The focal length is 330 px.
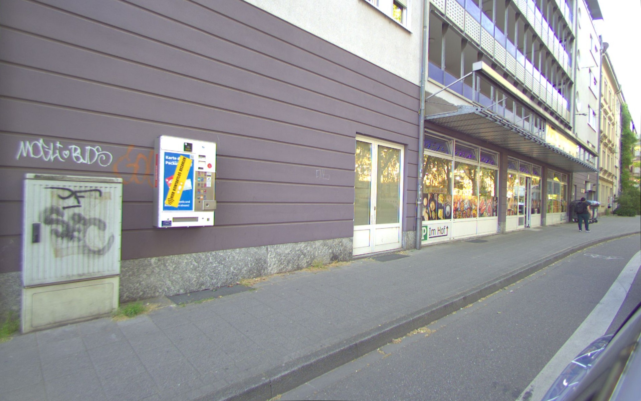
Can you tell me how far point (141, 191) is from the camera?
3896 millimetres

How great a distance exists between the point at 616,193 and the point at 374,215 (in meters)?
46.2

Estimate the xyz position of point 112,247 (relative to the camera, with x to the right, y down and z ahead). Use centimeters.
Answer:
(-209, 50, 341)

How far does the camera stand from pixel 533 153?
47.0 feet

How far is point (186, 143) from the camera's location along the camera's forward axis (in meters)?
3.92

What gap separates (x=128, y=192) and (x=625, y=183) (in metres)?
59.9

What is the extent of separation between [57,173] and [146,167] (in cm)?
89

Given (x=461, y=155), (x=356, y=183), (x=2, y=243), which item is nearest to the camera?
(x=2, y=243)

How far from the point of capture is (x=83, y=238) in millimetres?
3209

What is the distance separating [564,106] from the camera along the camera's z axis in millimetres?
19729

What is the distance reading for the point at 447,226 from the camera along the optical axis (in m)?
9.60

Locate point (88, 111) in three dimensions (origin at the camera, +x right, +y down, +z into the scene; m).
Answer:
(-2.42, -0.87, 3.53)

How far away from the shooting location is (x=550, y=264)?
7792mm

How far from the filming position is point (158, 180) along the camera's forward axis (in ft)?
12.8

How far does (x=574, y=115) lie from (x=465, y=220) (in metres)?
17.1

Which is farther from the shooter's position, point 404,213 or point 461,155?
point 461,155

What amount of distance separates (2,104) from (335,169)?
4497 mm

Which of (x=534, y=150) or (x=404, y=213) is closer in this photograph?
(x=404, y=213)

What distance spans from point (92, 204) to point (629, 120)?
61188 millimetres

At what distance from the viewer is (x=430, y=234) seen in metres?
8.90

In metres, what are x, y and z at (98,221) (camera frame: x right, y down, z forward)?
(-2.18, 0.24, 3.32)

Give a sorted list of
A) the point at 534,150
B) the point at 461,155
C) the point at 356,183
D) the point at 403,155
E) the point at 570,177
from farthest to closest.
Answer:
1. the point at 570,177
2. the point at 534,150
3. the point at 461,155
4. the point at 403,155
5. the point at 356,183

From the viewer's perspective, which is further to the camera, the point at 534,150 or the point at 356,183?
the point at 534,150
